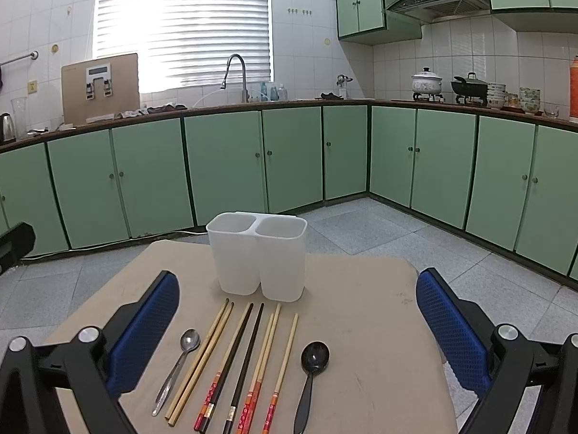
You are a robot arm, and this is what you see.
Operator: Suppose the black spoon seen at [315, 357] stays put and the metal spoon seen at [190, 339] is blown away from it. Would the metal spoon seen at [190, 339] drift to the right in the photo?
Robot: No
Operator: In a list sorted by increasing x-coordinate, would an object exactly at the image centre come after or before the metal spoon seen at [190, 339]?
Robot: After
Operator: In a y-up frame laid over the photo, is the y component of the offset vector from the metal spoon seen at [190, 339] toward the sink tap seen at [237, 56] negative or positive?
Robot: Positive
